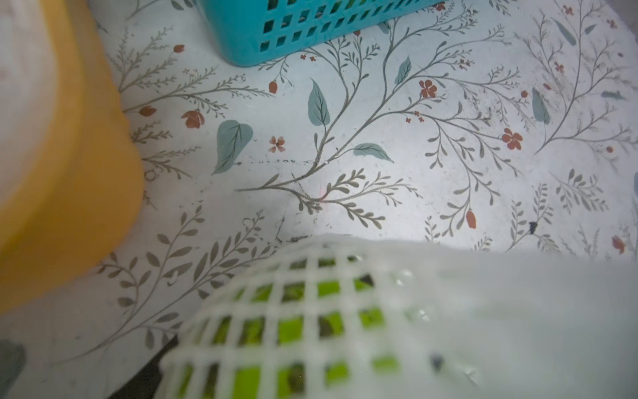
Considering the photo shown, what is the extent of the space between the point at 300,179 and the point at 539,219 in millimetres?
169

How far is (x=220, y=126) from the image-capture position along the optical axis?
127mm

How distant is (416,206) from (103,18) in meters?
0.21

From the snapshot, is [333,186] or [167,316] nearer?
[167,316]

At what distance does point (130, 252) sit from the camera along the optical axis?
105mm

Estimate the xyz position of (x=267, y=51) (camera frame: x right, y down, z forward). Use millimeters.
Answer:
(-21, -80, 131)

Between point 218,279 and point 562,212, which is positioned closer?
point 218,279

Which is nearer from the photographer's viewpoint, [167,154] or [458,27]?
[167,154]

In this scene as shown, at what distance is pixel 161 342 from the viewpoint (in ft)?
0.32

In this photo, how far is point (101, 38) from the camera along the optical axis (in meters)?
0.13

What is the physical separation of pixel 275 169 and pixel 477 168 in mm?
139

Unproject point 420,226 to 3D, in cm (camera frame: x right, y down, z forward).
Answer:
(7.1, 1.7, 13.5)

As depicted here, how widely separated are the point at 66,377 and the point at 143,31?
0.17 metres

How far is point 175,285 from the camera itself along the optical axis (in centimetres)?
10.5

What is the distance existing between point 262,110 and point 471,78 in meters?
0.17

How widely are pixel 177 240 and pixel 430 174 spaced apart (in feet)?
0.50

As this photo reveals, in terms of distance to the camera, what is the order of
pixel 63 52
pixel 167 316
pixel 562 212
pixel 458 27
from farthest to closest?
pixel 458 27 > pixel 562 212 > pixel 167 316 > pixel 63 52

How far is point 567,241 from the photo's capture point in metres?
0.15

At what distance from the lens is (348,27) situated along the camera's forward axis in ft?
0.49

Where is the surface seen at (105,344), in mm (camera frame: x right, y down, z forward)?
(-85, 59, 95)

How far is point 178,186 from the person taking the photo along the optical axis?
116 millimetres

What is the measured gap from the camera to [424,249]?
0.13m

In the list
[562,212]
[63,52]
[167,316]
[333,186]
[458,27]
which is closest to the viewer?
[63,52]
